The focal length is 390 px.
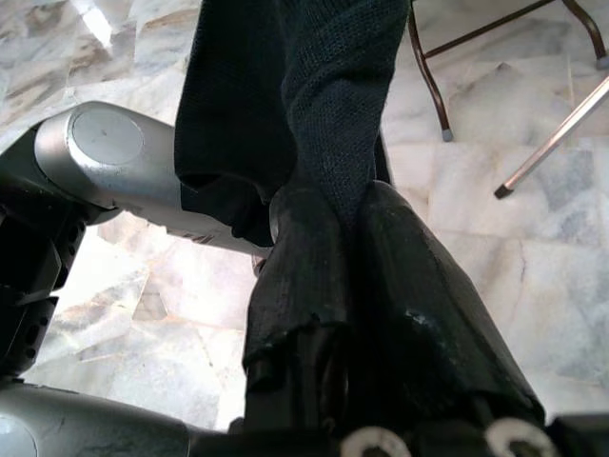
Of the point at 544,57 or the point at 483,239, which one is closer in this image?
the point at 483,239

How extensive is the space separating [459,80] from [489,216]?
0.453 meters

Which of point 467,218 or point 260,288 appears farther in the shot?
point 467,218

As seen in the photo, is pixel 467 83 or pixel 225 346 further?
pixel 467 83

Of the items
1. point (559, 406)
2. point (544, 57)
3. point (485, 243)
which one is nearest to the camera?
point (559, 406)

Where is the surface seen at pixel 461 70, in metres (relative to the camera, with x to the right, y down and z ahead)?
(0.459, -0.448, 1.122)

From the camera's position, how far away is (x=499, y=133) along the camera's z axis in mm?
980

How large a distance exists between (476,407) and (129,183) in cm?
29.4

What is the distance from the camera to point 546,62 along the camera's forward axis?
1056 millimetres

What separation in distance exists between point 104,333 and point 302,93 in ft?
3.607

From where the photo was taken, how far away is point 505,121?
0.992 meters

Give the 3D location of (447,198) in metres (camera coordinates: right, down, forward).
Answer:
(0.348, -0.061, 0.933)

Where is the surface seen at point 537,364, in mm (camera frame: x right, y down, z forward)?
(446, 270, 732)

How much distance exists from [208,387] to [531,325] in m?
0.698

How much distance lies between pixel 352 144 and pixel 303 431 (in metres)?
0.051

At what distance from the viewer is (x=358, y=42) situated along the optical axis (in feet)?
0.237

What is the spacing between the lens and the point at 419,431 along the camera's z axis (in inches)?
2.55

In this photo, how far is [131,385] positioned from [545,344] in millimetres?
912

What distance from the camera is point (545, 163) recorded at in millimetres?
912

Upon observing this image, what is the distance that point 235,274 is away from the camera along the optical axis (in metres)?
0.980

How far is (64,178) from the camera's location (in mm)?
289

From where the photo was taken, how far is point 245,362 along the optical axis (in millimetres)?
76

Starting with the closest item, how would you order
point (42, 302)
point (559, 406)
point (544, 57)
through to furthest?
point (42, 302) → point (559, 406) → point (544, 57)
